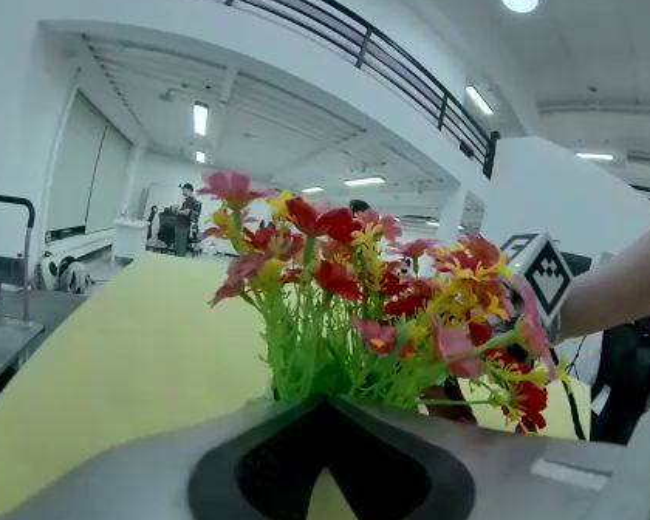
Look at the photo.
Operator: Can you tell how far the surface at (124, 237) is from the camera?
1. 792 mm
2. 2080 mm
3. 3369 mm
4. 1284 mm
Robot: 3
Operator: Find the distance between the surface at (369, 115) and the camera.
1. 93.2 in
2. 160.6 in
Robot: 1
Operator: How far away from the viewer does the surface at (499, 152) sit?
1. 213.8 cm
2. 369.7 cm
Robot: 2
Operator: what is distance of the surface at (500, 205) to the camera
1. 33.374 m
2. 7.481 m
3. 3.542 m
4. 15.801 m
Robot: 3
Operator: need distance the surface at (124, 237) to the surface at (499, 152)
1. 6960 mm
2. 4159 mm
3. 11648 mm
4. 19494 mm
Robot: 1
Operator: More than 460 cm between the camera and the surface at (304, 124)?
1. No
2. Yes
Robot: 1
